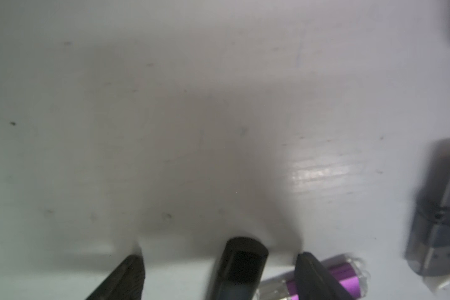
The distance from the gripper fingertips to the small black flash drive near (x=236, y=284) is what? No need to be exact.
1cm
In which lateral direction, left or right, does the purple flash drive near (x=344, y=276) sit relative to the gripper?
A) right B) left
A
